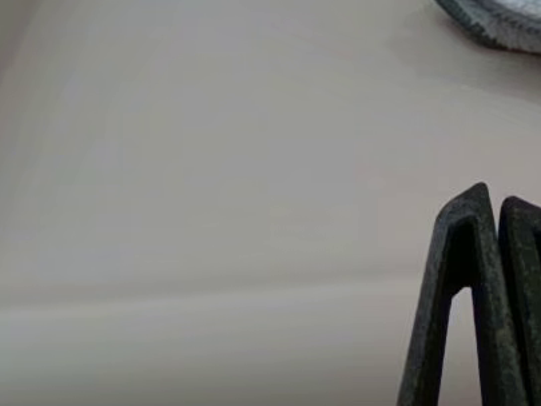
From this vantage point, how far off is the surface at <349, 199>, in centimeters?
24.1
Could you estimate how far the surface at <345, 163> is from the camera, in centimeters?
25.4
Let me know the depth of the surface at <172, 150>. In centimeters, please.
27.0
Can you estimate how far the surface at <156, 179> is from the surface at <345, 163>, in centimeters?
5.4
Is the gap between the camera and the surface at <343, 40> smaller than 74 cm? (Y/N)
Y
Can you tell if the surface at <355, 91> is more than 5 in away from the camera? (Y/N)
Y
